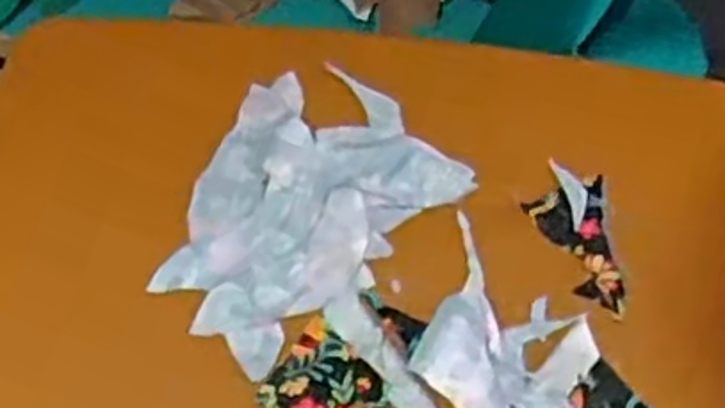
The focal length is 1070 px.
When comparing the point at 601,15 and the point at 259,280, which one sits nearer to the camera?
the point at 259,280

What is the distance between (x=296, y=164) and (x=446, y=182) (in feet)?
0.291

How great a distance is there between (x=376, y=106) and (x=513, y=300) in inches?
5.65

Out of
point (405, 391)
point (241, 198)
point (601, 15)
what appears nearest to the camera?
point (405, 391)

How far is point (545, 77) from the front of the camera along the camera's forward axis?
25.87 inches

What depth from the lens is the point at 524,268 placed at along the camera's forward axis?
1.998 ft

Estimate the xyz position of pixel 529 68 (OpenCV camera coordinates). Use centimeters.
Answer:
(10.4, -8.4, 65.9)

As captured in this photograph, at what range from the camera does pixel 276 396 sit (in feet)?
1.876

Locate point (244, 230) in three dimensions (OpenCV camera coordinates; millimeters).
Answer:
(-67, 15, 618)

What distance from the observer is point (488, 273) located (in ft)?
2.016

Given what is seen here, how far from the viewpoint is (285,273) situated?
605 mm

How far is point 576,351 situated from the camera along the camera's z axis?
56.0 centimetres

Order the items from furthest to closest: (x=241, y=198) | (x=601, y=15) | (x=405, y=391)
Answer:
(x=601, y=15) → (x=241, y=198) → (x=405, y=391)

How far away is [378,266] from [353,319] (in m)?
0.034

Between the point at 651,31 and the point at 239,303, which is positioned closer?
the point at 239,303

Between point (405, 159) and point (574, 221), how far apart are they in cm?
10.4

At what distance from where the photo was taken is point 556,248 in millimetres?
597

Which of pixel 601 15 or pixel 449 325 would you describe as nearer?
pixel 449 325

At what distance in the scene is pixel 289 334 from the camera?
59.0 centimetres

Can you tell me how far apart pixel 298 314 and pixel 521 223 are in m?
0.136

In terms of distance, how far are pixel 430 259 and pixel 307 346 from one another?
0.084 metres

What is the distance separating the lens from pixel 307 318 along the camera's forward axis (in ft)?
1.940

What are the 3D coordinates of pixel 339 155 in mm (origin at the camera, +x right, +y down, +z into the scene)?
(-14, -28, 635)
